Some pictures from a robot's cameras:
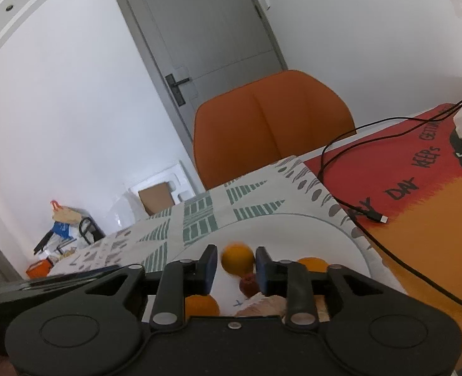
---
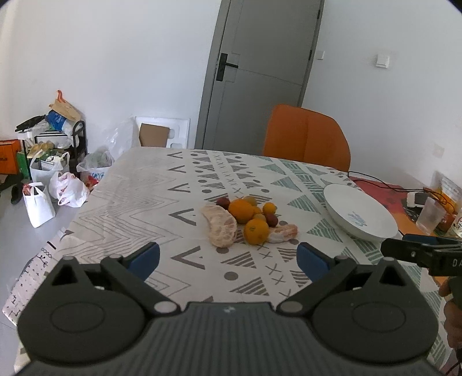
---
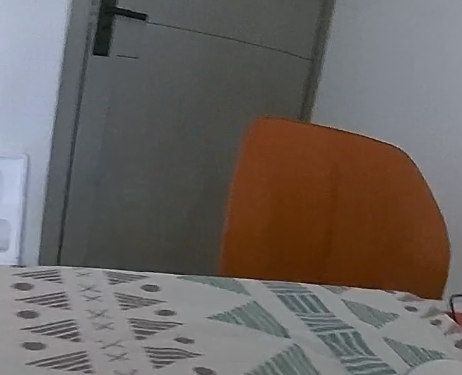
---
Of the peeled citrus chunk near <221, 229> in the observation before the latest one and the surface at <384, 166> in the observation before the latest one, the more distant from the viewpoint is the surface at <384, 166> in the observation before the latest one.
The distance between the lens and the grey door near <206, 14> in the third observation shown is 1.683 m.
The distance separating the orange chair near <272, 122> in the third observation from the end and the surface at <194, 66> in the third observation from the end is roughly 1.024 m.
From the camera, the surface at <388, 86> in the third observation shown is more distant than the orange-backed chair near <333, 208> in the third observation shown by 0.619 m.
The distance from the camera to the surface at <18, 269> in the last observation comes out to 0.474 m.
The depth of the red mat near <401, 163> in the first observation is 0.289 m.
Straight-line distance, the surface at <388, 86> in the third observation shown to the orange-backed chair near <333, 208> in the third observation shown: 0.772 m.
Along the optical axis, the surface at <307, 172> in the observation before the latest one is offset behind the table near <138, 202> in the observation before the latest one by 0.279 m.
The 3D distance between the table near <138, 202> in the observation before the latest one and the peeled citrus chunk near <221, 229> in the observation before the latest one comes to 0.151 m.
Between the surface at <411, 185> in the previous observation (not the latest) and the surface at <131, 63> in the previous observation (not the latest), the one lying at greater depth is the surface at <131, 63> in the previous observation (not the latest).
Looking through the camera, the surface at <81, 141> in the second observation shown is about 1.475 m away.
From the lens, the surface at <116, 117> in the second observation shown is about 1.536 m away.
